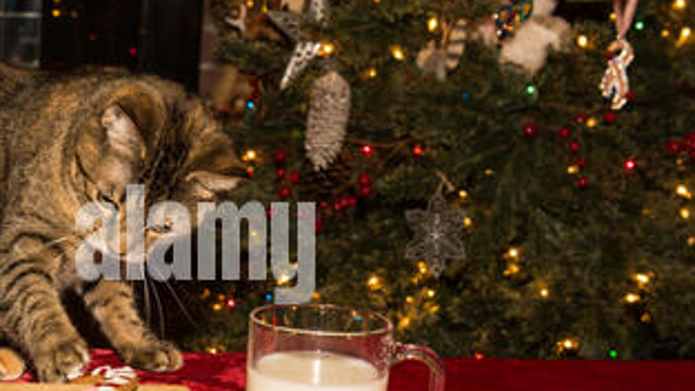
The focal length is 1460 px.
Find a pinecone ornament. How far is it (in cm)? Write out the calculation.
Pixel: (327, 118)
Edge pixels: (320, 167), (334, 72)
Size in pixels = √((334 − 320)² + (167 − 72)²) = 96 px
True size ≈ 10.3 cm
Distance from the camera = focal length × true size ÷ size in pixels = 1460 × 10.3 ÷ 96 = 156.6 cm
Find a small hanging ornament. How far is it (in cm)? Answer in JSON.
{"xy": [622, 45], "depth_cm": 150.3}
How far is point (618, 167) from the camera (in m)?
1.56
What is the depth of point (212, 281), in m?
1.80
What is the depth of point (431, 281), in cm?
167.2
